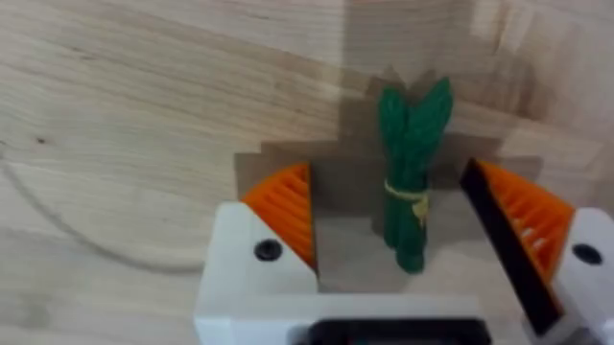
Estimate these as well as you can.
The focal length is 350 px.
the vegetable at 410,172 camera depth:
174 millimetres
distance from camera to the surface at 71,317:
237 millimetres
the surface at 149,98 depth value:
173 millimetres
